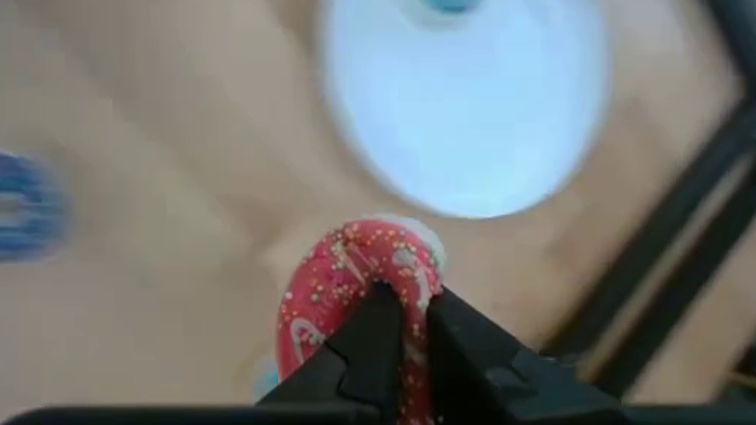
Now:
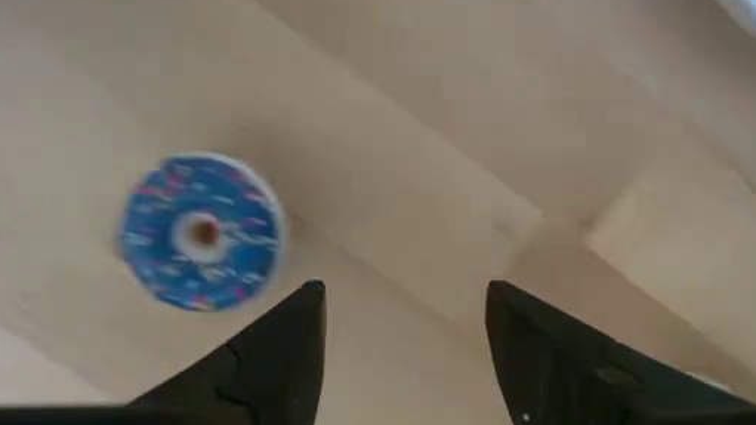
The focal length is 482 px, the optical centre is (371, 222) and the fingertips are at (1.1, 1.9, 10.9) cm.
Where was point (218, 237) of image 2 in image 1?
[18, 211]
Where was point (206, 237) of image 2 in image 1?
[9, 209]
